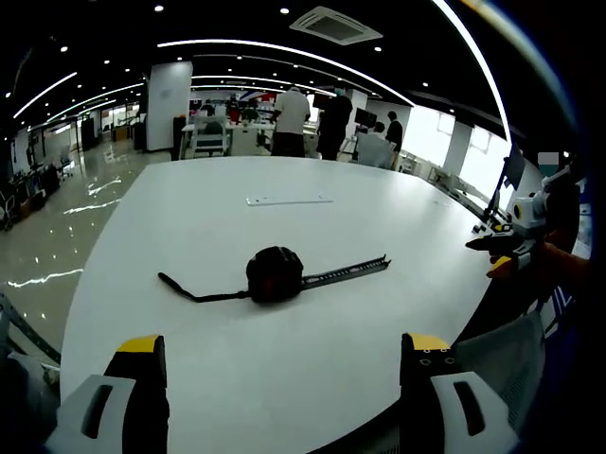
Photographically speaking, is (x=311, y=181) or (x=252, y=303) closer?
(x=252, y=303)

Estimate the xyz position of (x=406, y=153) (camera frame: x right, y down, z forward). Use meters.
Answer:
(3.512, -2.598, 5.040)

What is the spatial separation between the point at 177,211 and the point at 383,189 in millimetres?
917

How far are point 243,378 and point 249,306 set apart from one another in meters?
0.116

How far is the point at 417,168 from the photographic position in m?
5.029

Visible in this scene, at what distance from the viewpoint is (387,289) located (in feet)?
1.206

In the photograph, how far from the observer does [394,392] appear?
0.197 meters

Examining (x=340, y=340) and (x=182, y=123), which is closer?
(x=340, y=340)

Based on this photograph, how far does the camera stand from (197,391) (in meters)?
0.174

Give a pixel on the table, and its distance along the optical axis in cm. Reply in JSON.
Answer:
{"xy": [292, 213], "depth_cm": 55.4}

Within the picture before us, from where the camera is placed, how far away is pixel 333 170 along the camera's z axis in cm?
101.4

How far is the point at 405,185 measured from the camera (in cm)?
113.6

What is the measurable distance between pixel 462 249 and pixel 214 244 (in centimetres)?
86.0

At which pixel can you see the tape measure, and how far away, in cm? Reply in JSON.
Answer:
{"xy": [274, 273], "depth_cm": 28.5}

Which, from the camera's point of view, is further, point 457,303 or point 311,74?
point 311,74

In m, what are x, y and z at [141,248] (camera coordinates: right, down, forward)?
(-0.319, 0.020, 0.345)

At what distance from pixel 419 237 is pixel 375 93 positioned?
7.240m

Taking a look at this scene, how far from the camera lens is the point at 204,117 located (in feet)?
7.569

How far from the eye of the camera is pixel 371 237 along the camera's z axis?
52.2 cm
